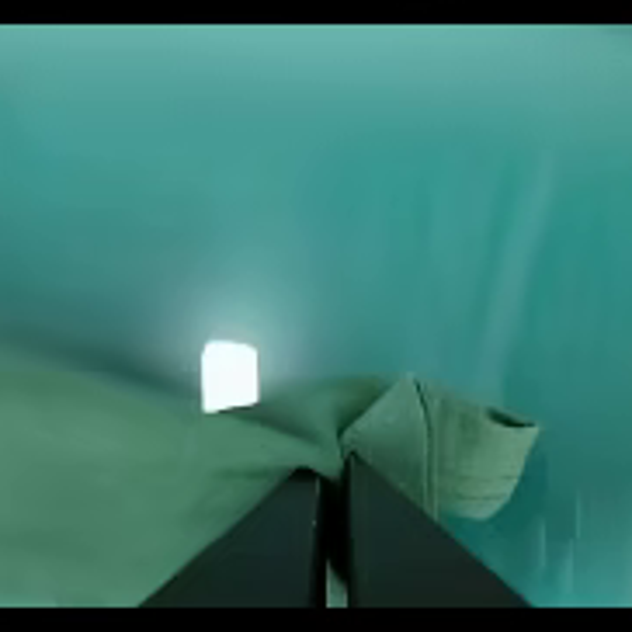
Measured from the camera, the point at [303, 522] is 13.0 cm away.
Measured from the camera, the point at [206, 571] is 11.0 cm away.
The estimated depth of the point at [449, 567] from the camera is 11.5 cm.
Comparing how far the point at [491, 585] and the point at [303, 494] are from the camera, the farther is the point at [303, 494].
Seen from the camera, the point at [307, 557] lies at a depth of 11.6 cm.
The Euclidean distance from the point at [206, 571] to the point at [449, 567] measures 3.5 cm.
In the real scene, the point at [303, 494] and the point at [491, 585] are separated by 4.2 cm, point to point.
